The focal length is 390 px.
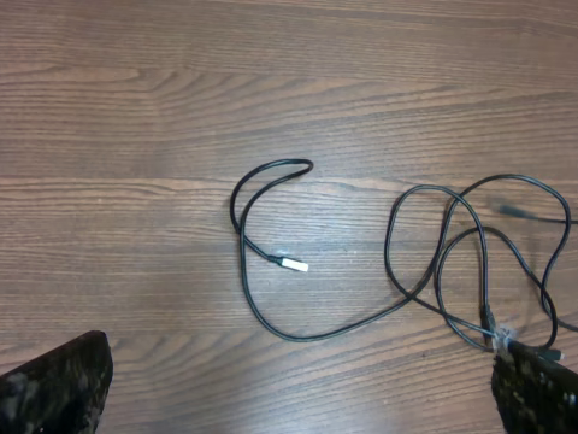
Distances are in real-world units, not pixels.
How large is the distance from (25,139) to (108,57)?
0.122 m

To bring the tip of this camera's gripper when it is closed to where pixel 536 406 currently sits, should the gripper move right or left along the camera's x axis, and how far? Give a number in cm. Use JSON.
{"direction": "right", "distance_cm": 4.7}

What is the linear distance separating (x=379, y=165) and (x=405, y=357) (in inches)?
8.56

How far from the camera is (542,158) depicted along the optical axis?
0.480 meters

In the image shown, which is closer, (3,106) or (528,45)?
(3,106)

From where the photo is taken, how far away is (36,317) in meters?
0.390

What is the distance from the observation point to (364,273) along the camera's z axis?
1.418ft

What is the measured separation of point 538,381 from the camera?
7.6cm

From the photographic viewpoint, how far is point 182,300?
407mm

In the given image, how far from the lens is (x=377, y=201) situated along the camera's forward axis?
44.6 centimetres

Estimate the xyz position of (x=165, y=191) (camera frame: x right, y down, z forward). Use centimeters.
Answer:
(-13.0, -2.7, 42.1)

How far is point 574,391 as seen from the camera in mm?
67

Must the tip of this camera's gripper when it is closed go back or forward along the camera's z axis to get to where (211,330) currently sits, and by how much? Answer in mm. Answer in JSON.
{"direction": "forward", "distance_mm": 311}

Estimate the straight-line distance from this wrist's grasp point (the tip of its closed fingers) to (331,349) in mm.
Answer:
341

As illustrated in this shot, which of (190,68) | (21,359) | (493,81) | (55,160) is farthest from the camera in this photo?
(493,81)

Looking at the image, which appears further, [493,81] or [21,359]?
[493,81]

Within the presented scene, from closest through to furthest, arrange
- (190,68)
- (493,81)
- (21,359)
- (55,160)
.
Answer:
1. (21,359)
2. (55,160)
3. (190,68)
4. (493,81)

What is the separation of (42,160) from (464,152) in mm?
471

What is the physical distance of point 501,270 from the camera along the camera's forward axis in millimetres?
451

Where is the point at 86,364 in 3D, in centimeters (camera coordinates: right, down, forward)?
(-4.4, 3.2, 8.6)

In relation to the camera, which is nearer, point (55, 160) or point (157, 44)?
point (55, 160)

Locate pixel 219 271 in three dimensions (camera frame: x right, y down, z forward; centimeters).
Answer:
(-7.2, 5.8, 41.5)

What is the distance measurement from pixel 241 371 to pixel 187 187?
0.658 feet

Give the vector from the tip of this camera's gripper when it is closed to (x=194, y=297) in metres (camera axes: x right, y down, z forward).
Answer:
(-0.101, 0.049, 0.314)

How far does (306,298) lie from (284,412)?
11.8cm

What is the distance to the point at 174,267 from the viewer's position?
0.411 meters

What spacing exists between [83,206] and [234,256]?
0.161m
